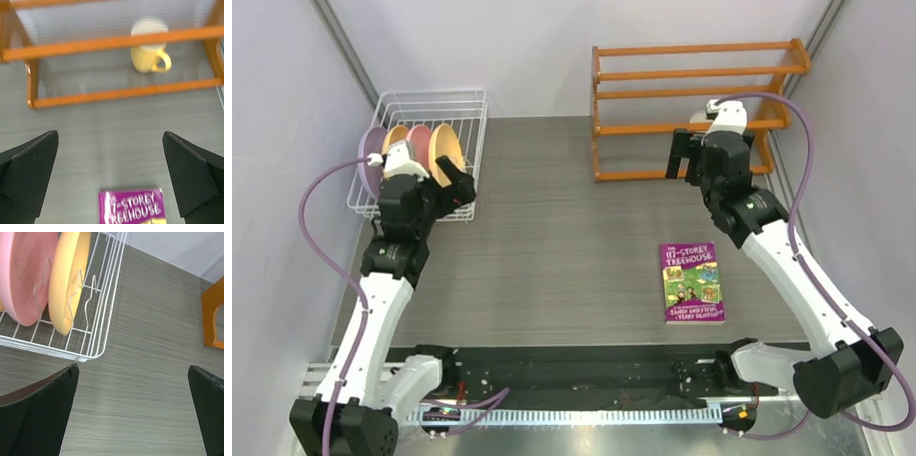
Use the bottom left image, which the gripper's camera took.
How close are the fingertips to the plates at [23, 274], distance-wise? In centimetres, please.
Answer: 26.0 cm
